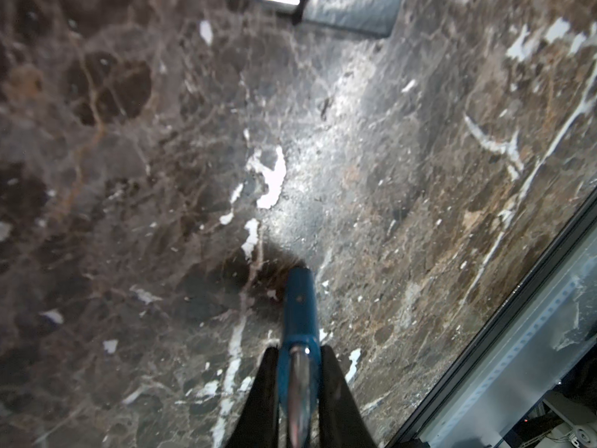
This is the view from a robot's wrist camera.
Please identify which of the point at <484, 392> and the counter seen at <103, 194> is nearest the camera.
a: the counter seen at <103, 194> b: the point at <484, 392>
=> a
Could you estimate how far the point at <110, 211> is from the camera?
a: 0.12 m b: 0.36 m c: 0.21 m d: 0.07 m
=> d
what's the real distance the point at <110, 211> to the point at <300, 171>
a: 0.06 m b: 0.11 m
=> a
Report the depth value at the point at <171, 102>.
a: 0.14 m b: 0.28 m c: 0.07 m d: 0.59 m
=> c
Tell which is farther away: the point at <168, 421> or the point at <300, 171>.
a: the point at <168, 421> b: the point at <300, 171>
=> a
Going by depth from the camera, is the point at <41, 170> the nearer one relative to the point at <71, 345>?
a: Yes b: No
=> a
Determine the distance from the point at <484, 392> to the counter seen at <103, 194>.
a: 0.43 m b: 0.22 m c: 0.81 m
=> a
